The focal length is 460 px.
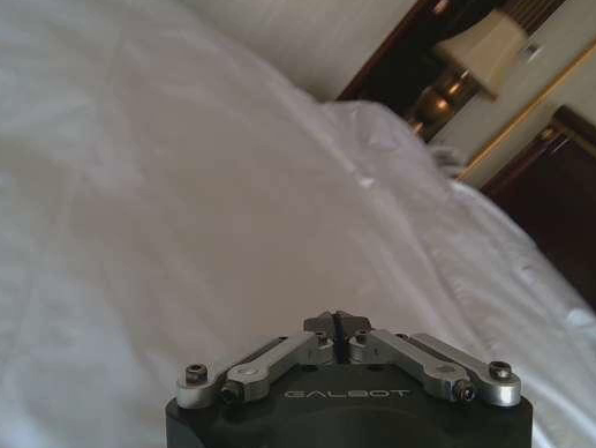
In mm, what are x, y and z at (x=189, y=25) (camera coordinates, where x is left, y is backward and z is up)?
(260, -1091, 476)

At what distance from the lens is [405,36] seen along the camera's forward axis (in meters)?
3.287

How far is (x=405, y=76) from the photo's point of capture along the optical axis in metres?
3.409

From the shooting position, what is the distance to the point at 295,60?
132.56 inches

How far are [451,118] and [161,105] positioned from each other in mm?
2214

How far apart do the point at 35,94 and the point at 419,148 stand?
1.191 meters

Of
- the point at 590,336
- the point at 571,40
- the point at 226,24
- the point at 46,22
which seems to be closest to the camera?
the point at 46,22

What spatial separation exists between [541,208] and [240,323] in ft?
6.104

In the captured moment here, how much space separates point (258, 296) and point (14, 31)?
451 millimetres

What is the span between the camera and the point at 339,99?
11.718 feet

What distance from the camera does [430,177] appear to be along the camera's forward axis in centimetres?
125.5

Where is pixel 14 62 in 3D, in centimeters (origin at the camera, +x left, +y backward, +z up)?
(32.4, -52.2, 18.4)

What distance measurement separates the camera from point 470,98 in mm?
2515

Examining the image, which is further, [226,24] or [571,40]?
[226,24]

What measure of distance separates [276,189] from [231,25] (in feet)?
8.908

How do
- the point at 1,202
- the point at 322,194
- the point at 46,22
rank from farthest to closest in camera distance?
the point at 322,194
the point at 46,22
the point at 1,202

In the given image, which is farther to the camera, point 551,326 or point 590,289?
point 590,289

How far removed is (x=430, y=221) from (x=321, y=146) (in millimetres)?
324

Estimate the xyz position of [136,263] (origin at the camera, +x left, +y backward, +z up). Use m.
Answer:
(0.148, -0.420, -0.036)

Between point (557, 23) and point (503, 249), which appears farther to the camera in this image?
point (557, 23)

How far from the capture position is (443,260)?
1.017m

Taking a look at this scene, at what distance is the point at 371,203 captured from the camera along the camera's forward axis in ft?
3.454

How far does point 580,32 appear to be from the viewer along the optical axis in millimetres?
2124
